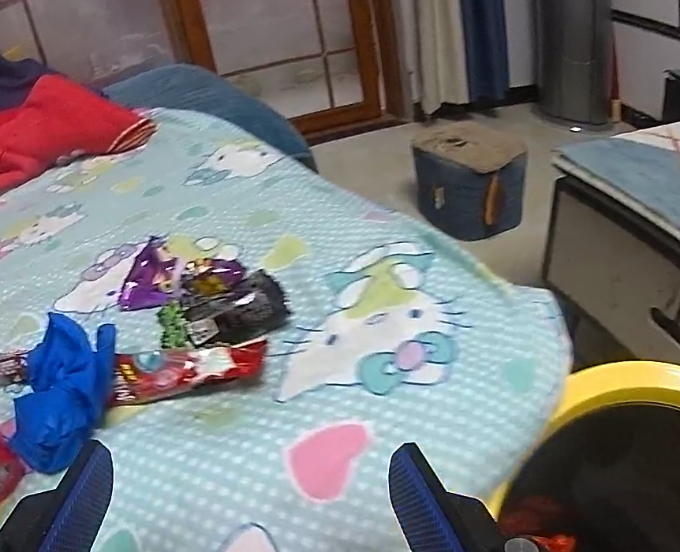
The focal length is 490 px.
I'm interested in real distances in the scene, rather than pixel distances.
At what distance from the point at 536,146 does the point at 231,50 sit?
4.297ft

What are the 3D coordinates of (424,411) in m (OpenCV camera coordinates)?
(0.038, 0.057, 0.200)

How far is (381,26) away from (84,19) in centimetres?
125.8

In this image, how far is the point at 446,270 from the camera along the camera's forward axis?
0.926 ft

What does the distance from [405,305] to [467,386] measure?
0.196 ft

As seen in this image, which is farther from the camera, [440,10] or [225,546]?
[440,10]

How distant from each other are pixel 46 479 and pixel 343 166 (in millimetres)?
1729

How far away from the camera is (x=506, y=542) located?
0.244 feet

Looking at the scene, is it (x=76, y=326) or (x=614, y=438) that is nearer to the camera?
(x=76, y=326)

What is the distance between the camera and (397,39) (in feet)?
6.456

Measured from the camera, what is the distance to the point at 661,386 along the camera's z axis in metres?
0.271

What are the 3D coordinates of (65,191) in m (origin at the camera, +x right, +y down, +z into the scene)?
(-0.306, -0.105, 0.484)

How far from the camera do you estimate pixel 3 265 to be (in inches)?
14.13

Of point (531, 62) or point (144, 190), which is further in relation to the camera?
point (531, 62)

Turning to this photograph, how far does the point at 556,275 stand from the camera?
87.6cm

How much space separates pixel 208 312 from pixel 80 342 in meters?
0.074

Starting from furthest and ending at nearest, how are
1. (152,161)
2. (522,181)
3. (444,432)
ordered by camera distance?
1. (522,181)
2. (152,161)
3. (444,432)

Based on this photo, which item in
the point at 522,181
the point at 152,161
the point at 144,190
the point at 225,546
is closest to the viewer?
the point at 225,546

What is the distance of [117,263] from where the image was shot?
33.6 centimetres

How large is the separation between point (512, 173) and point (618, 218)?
601mm

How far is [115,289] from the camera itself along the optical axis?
309 mm

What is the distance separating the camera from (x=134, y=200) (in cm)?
42.6

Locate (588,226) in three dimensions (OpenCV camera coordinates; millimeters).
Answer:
(428, -92, 748)
